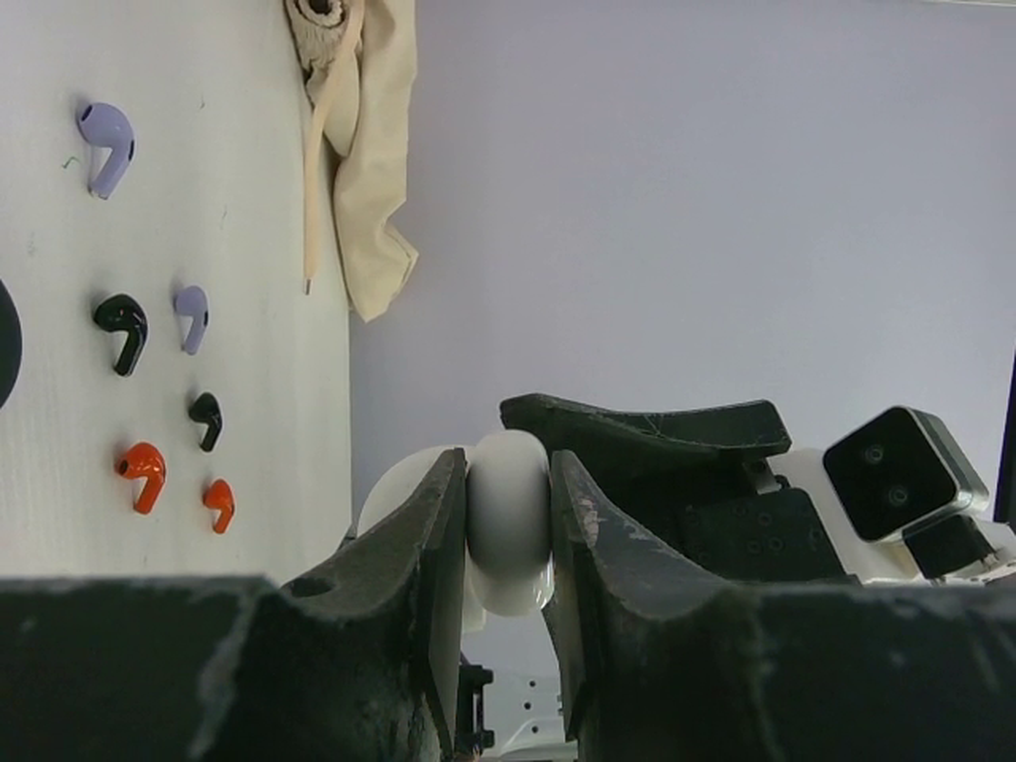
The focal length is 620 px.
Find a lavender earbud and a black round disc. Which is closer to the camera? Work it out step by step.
Lavender earbud: at (103, 126), depth ≈ 21.8 cm
Black round disc: at (8, 316), depth ≈ 15.7 cm
Compare the depths: 15.7 < 21.8
Closer to the camera: black round disc
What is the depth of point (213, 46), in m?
0.329
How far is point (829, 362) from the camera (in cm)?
81.6
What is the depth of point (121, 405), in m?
0.244
